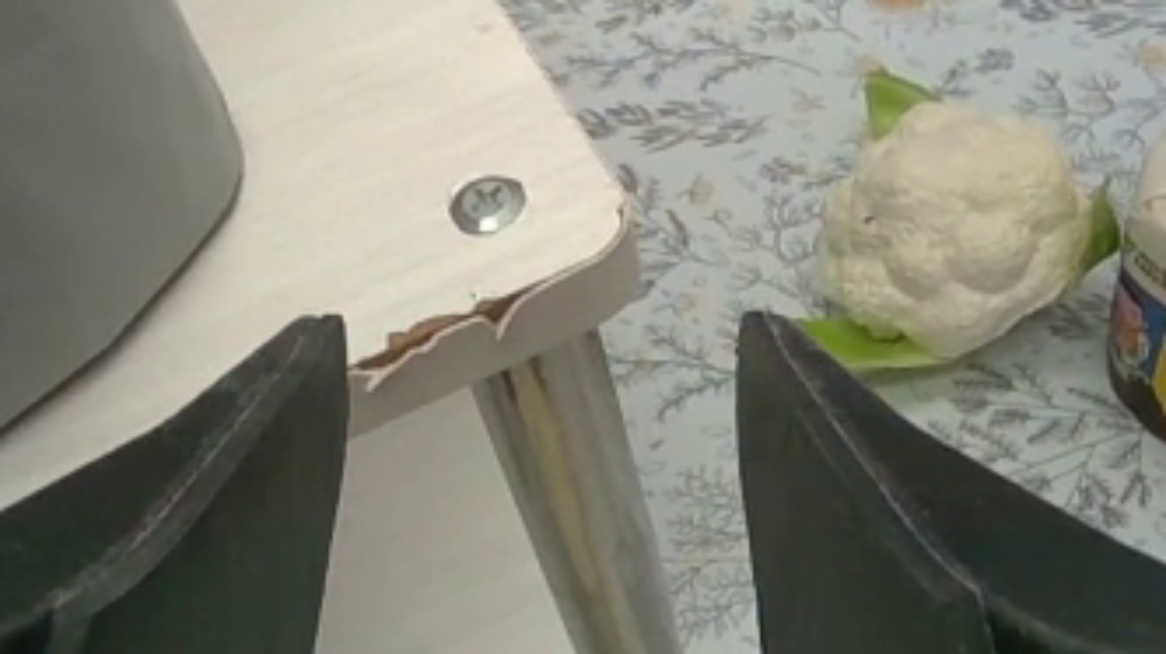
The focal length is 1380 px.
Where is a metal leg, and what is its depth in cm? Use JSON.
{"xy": [554, 407], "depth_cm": 23.4}
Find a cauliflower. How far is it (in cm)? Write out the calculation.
Pixel: (964, 225)
Opposite edges: (828, 206), (1072, 283)
Span in pixels = √((1072 - 828)² + (283 - 206)²) = 256 px
Actual span ≈ 10.1 cm
Depth = focal length × actual span / span in pixels = 1380 × 10.1 / 256 = 54.4 cm
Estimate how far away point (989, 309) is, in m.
0.54
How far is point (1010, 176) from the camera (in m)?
0.53
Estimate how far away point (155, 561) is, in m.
0.08
